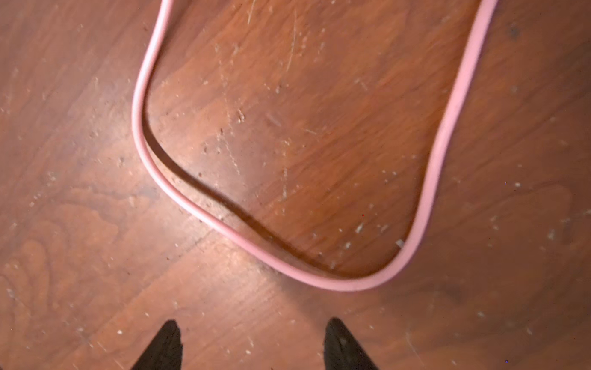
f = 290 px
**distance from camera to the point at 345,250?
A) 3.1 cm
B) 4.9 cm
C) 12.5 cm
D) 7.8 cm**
C

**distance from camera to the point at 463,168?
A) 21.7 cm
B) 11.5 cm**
B

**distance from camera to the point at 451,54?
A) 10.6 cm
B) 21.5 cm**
A

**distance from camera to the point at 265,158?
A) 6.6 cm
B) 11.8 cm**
B

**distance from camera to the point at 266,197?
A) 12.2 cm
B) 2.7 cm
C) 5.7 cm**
A

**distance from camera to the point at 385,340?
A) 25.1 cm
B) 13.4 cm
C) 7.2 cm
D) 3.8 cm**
B

